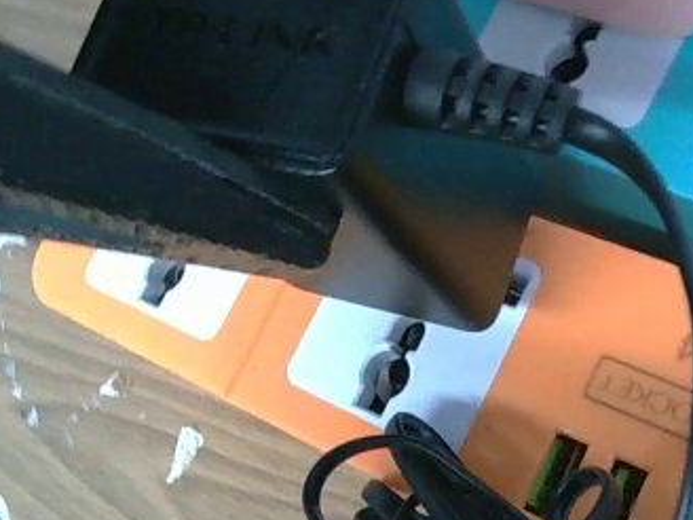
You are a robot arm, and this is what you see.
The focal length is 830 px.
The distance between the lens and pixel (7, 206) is 7.0 cm.
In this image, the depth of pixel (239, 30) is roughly 8.3 cm.
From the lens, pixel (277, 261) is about 8.0 cm away.
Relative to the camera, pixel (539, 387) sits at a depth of 12.0 cm.
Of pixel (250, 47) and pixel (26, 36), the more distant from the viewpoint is pixel (26, 36).
